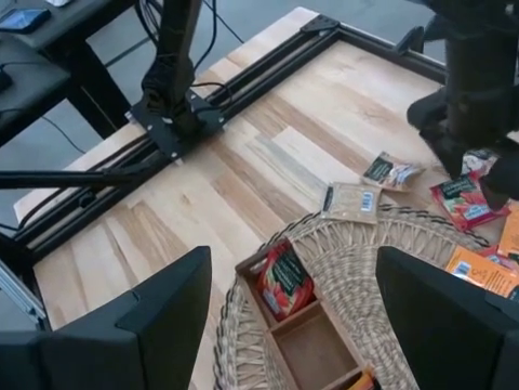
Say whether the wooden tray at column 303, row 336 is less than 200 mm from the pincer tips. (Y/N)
N.

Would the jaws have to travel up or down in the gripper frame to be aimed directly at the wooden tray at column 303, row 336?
Down.

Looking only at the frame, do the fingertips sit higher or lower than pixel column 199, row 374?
Higher.

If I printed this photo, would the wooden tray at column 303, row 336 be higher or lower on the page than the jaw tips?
Lower.

